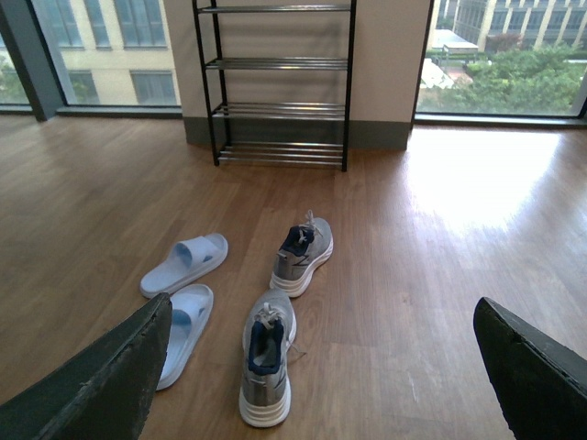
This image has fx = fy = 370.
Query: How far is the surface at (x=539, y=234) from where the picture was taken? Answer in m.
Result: The camera is 1.015 m from the surface at (x=539, y=234).
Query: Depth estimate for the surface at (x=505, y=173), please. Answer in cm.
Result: The camera is 134.9 cm from the surface at (x=505, y=173).
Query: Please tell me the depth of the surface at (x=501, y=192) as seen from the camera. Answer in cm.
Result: That's 122.7 cm.
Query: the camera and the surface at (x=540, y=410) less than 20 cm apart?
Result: Yes
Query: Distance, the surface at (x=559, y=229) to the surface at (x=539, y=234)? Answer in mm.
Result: Straight line: 78 mm.
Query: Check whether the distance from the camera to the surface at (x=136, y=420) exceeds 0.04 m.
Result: Yes
